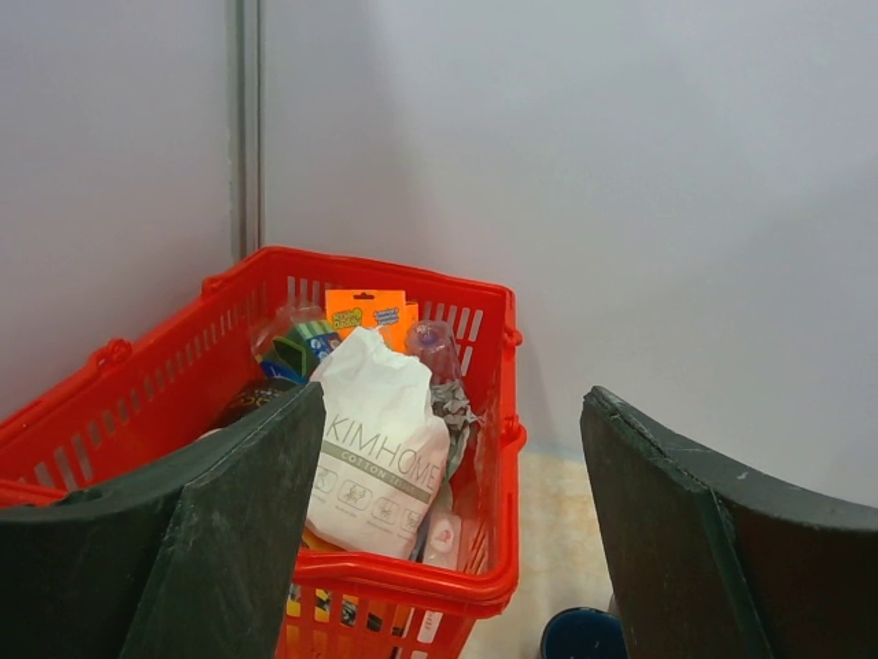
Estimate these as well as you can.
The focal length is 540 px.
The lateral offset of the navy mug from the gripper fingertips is 108 mm right.
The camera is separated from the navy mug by 439 mm.
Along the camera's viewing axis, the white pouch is 396 mm out.
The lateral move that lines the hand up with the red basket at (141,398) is 250 mm left.
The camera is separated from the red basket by 433 mm.
